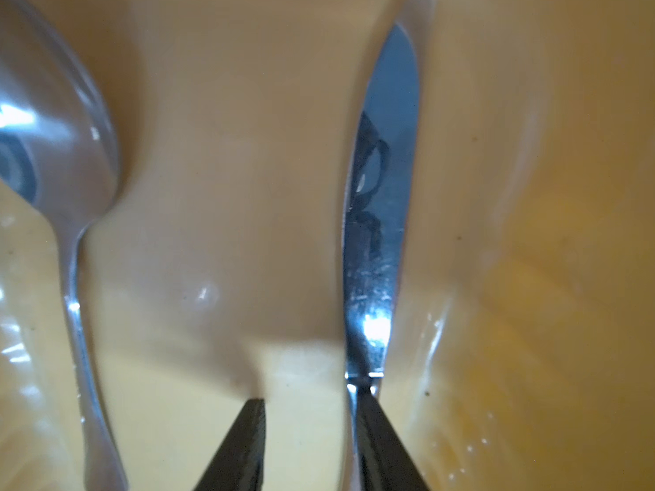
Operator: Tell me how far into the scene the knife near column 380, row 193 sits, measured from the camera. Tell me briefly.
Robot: Approximately 2.9 in.
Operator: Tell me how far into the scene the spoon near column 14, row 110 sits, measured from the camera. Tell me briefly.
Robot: Approximately 1.9 in.
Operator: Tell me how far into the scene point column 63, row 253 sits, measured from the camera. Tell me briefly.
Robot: Approximately 2.9 in.
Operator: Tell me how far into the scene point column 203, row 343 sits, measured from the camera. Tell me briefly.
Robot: Approximately 3.6 in.
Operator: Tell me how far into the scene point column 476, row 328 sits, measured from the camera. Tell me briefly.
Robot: Approximately 3.6 in.
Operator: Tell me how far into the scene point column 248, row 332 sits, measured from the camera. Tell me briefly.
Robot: Approximately 3.6 in.
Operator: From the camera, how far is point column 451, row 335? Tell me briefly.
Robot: Maybe 3.7 in.
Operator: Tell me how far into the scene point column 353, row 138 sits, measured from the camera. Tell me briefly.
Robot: Depth: 2.8 in.
